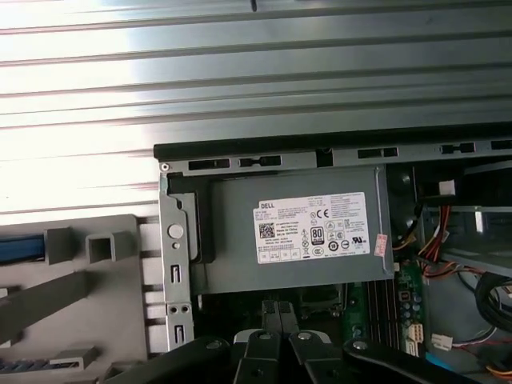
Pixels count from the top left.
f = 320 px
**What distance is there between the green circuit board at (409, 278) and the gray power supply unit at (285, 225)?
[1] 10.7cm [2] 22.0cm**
2

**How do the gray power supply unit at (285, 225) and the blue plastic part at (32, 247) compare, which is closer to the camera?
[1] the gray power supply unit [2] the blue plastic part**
1

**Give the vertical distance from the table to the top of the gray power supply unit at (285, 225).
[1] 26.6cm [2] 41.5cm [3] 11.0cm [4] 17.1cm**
4

